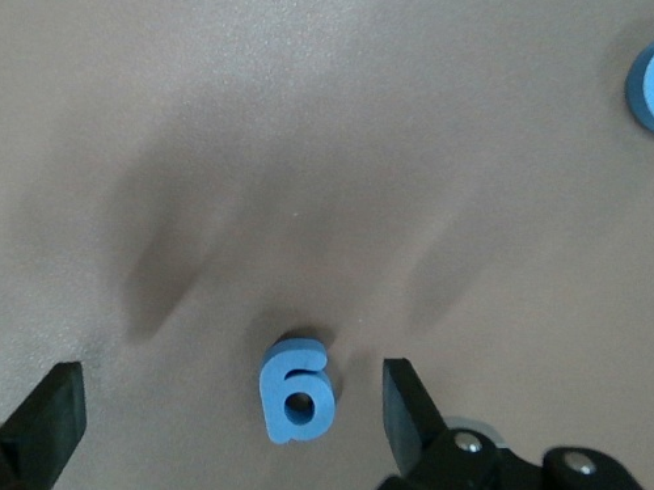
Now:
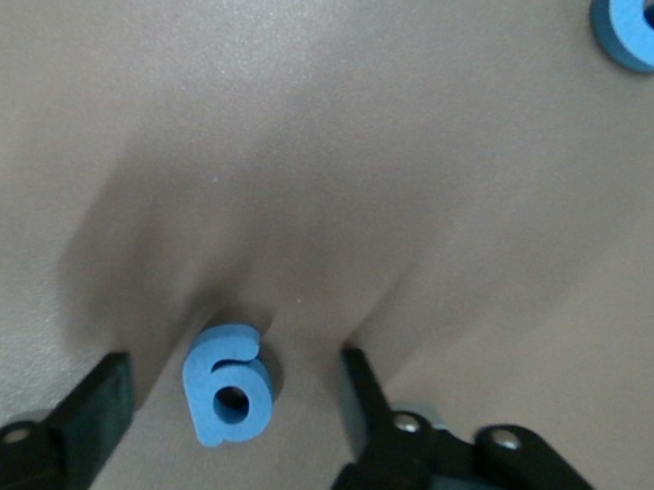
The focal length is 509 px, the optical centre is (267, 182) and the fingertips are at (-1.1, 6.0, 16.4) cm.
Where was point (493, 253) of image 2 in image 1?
[532, 285]
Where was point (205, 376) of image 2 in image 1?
[278, 383]
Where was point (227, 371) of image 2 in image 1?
[298, 379]
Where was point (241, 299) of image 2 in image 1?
[309, 316]
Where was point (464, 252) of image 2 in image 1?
[506, 282]
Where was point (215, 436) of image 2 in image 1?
[283, 435]
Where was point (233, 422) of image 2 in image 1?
[300, 423]
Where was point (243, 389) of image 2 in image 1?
[310, 395]
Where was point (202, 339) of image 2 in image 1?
[278, 351]
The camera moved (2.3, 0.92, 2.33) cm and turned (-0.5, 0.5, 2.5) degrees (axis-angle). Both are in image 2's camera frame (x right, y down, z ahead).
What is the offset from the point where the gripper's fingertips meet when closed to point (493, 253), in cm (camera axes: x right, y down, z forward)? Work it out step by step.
Same point in image 1: (532, 285)
Lens distortion: small
Without the rotation = (532, 285) rotated by (0.5, -0.5, -2.5) degrees = (530, 268)
Disparity in x = 530 - 493 = 37 px
Pixels from centre = 530 - 267 = 263 px
Depth = (focal length × move right - pixels from centre × move ahead) / disparity = (509 × 2.3 - 263 × 2.33) / 37 = (1170.7 - 612.79) / 37 = 557.91 / 37 = 15.1 cm
Right of the camera = (x - centre x) × depth / focal length = (493 - 267) × 15.1 / 509 = 6.7 cm
Down from the camera = (y - centre y) × depth / focal length = (253 - 182) × 15.1 / 509 = 2.1 cm
From the fingertips = (right, down, depth) - fingertips = (6.7, 2.1, 15.1) - (-1.1, 6.0, 16.4) = (7.8, -3.9, -1.3) cm
Would closing now pinch that exact spot? no
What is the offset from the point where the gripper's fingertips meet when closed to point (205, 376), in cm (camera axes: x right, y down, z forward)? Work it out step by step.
Same point in image 1: (278, 383)
Lens distortion: small
Without the rotation = (278, 383) rotated by (0.5, -0.5, -2.5) degrees = (282, 377)
Disparity in x = 282 - 205 = 77 px
Pixels from centre = 282 - 267 = 15 px
Depth = (focal length × move right - pixels from centre × move ahead) / disparity = (509 × 2.3 - 15 × 2.33) / 77 = (1170.7 - 34.95) / 77 = 1135.75 / 77 = 14.8 cm
Right of the camera = (x - centre x) × depth / focal length = (205 - 267) × 14.8 / 509 = -1.8 cm
Down from the camera = (y - centre y) × depth / focal length = (376 - 182) × 14.8 / 509 = 5.6 cm
From the fingertips = (right, down, depth) - fingertips = (-1.8, 5.6, 14.8) - (-1.1, 6.0, 16.4) = (-0.7, -0.4, -1.6) cm
Would closing now pinch that exact spot? yes
